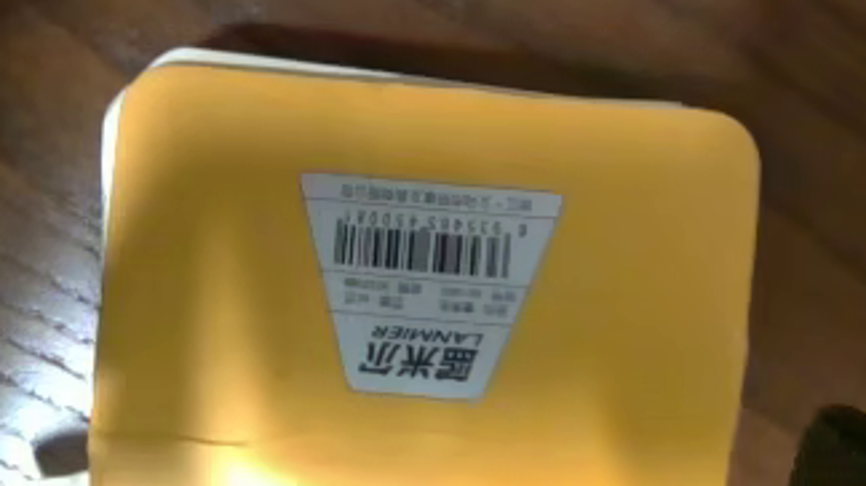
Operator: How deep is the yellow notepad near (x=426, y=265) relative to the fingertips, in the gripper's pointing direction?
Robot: 18 mm
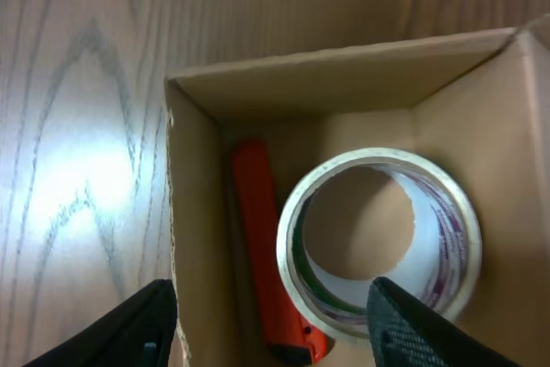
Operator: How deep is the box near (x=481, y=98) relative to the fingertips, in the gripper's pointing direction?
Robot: 80 mm
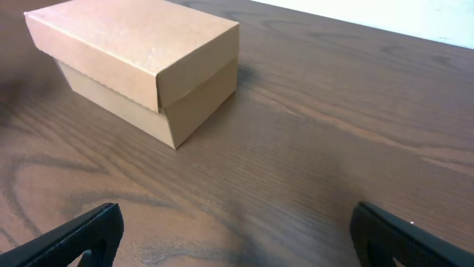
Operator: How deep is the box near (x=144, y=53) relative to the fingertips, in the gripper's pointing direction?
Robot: 154 mm
